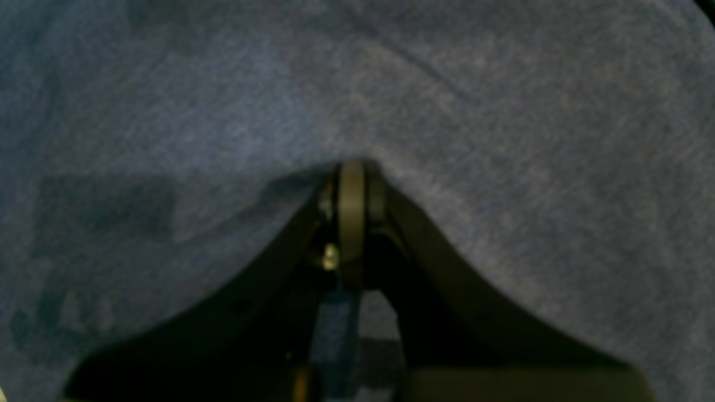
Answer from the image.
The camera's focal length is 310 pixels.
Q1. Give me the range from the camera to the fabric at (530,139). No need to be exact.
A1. roughly 12 cm

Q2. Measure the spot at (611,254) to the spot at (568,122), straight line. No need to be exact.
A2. roughly 6 cm

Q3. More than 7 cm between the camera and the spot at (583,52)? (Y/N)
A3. Y

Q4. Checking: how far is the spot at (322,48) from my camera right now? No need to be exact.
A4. roughly 11 cm

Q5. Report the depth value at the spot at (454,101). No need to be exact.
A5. roughly 11 cm

